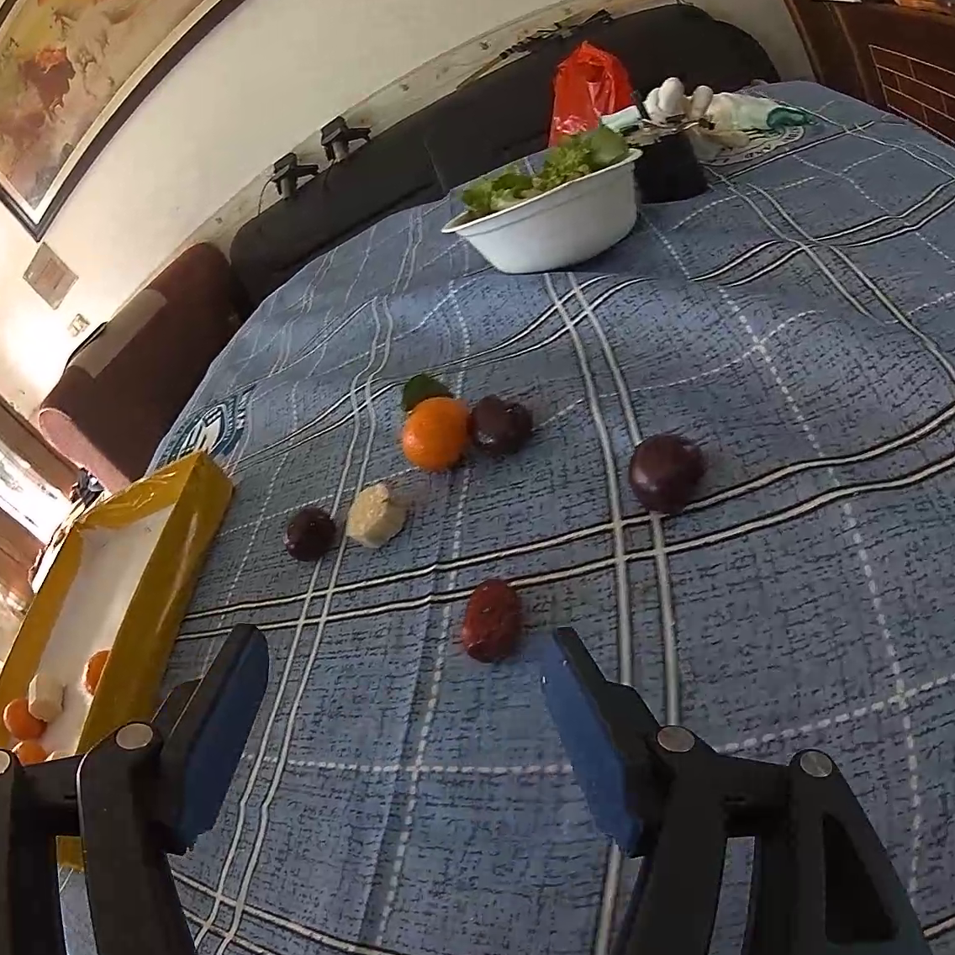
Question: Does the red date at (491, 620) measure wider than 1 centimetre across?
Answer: Yes

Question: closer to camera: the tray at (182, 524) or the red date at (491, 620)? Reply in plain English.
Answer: When the tray at (182, 524) and the red date at (491, 620) are compared by distance to the camera, the closer is the red date.

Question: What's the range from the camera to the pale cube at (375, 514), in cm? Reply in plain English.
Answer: The pale cube at (375, 514) lies at roughly 24.6 centimetres from the camera.

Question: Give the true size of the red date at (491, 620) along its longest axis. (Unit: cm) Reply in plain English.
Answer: The longest side of the red date at (491, 620) is approximately 3.1 centimetres.

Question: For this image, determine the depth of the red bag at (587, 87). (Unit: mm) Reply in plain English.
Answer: From the viewpoint of this photo, the red bag at (587, 87) is 735 millimetres away.

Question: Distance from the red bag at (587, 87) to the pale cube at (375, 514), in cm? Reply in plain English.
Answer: The distance from the pale cube at (375, 514) to the red bag at (587, 87) is 103.2 centimetres.

